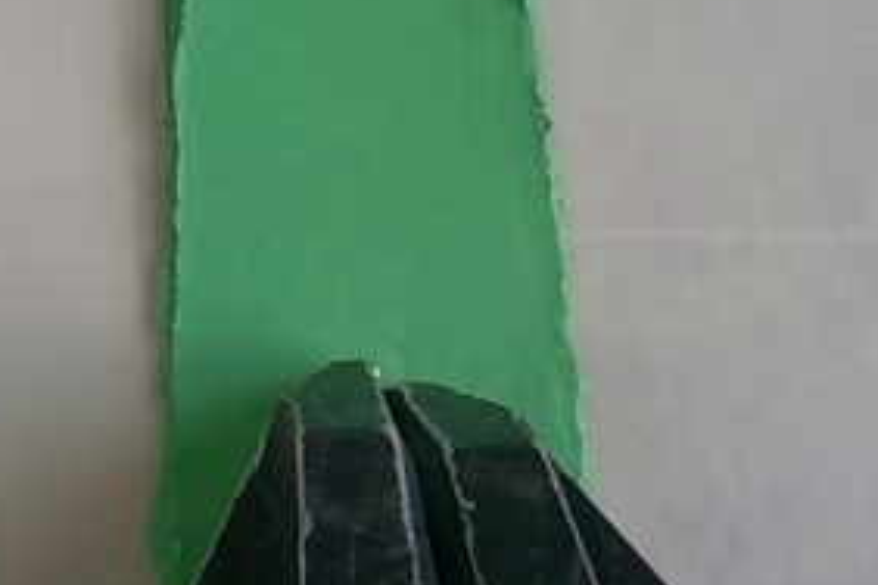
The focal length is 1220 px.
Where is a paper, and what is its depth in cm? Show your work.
Position in the image: (362, 178)
Opposite edges: (170, 72), (537, 80)
Apparent size = √((537 − 170)² + (80 − 72)²) = 367 px
Physical size ≈ 3.6 cm
Depth = focal length × physical size ÷ apparent size = 1220 × 3.6 ÷ 367 = 12.0 cm
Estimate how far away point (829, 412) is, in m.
0.111
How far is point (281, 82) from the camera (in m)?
0.117
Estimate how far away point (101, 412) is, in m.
0.104
